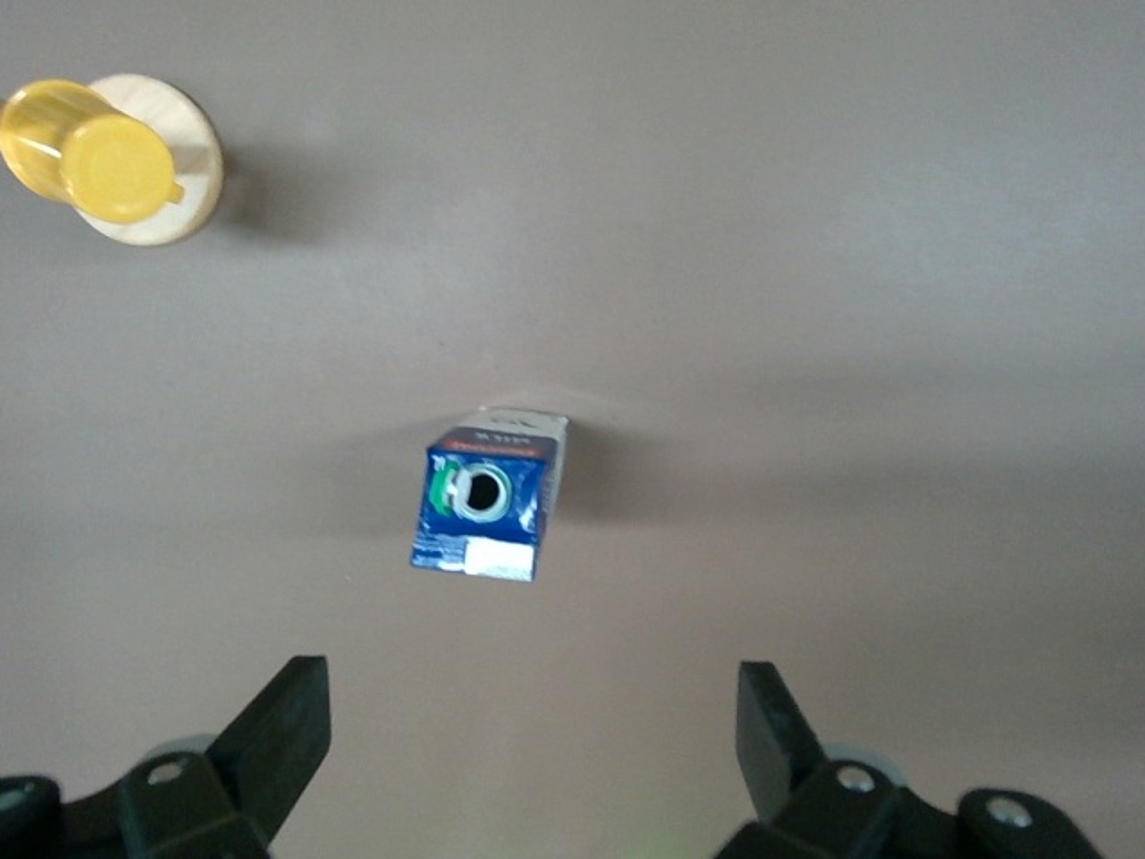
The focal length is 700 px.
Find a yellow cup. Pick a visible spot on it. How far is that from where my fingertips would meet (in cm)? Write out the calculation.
Where the fingertips would meet: pixel (534, 699), depth ≈ 16.4 cm
Yellow cup: pixel (81, 153), depth ≈ 42.0 cm
Forward = object depth - fingertip depth = 42.0 - 16.4 = 25.6 cm
Right of the fingertips ≈ -29.3 cm
Down from the fingertips ≈ -23.6 cm
Straight-line distance = sqrt(forward^2 + right^2 + down^2) = sqrt(25.6^2 + (-29.3)^2 + (-23.6)^2) = 45.5 cm
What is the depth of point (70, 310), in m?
0.592
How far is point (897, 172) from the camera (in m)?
0.553
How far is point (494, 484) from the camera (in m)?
0.400
